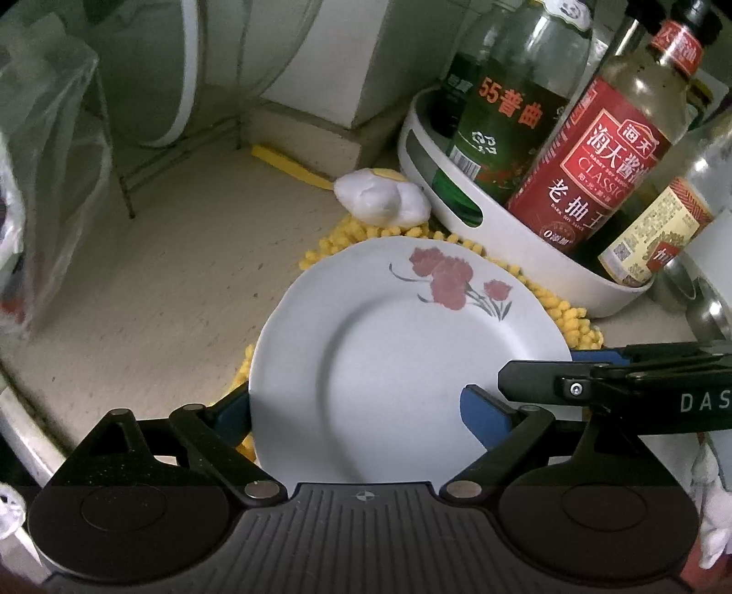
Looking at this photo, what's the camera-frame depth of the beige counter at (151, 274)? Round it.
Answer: Maybe 7in.
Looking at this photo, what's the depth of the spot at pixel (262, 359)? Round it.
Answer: Maybe 5in.
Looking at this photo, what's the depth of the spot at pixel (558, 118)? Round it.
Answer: Maybe 7in.
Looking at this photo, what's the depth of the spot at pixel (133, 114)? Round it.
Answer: Maybe 6in.
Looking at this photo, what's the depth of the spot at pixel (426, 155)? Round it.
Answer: Maybe 9in.
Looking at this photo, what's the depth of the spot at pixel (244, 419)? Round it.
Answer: Maybe 5in.
